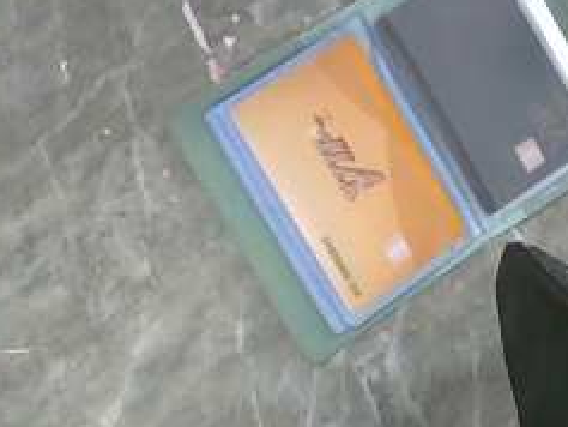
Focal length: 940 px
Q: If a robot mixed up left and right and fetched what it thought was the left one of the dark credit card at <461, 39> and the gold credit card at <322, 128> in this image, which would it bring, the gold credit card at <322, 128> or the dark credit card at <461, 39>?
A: the dark credit card
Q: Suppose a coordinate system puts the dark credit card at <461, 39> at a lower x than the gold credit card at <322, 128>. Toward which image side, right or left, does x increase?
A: left
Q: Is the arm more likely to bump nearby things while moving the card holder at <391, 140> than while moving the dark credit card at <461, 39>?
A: yes
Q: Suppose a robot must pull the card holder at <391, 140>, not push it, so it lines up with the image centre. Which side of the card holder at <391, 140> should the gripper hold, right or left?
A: left
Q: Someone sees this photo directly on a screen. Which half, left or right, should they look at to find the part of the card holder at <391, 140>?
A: right
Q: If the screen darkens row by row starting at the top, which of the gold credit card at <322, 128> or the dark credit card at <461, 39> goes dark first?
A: the dark credit card
